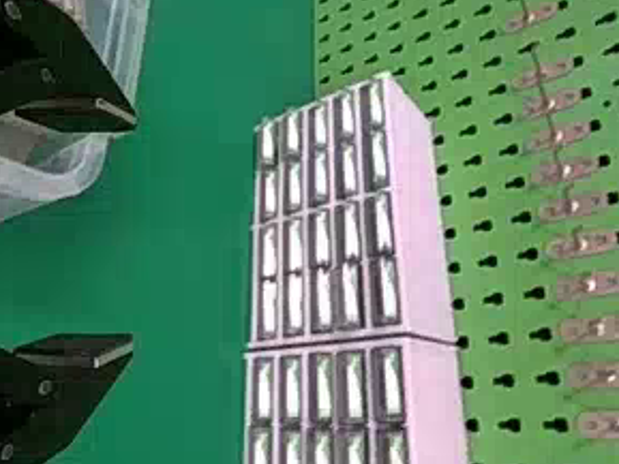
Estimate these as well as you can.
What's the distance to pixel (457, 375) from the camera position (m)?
Looks like 0.569 m.

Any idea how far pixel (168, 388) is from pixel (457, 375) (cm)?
I'd say 34.3 cm.

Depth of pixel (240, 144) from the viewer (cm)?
That's 67.1 cm.

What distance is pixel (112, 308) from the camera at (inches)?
About 18.0 in from the camera.

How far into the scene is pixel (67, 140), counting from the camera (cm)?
Pixel (67, 140) sits about 33.8 cm away.

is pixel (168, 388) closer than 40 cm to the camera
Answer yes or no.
no

